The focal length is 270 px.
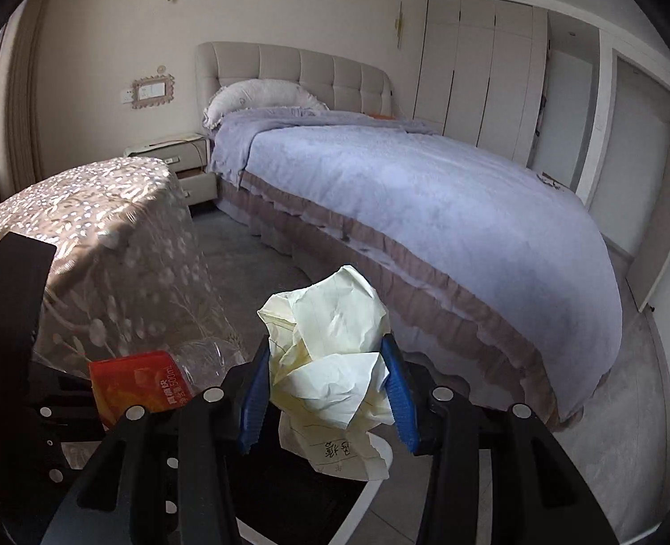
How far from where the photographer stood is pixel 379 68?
215.3cm

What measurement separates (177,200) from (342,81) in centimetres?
218.0

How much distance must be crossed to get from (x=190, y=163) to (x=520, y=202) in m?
1.477

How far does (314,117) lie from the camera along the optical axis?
4.433 ft

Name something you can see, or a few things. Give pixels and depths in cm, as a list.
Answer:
- tufted beige headboard [294, 73]: 157.4 cm
- grey tiled floor [485, 474]: 45.4 cm
- bed [418, 184]: 59.2 cm
- nightstand [173, 149]: 113.3 cm
- bottle [151, 381]: 11.3 cm

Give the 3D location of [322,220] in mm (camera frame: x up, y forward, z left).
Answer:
(157, 830, 38)

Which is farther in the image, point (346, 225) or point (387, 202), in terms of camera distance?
point (346, 225)

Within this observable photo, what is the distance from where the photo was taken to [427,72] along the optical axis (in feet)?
8.250

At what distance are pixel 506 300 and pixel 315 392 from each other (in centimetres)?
52.1

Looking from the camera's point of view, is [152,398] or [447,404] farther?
[152,398]

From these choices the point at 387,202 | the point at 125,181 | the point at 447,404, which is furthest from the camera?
the point at 387,202

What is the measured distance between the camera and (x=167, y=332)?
0.288 m

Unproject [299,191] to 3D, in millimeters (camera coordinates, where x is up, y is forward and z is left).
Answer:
(266, 872, 117)

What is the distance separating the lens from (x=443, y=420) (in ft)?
0.207

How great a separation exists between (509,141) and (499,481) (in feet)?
10.386

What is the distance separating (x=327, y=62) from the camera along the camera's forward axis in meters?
1.718

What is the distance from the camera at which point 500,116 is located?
2.161 metres

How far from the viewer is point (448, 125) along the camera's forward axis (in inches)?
104.76
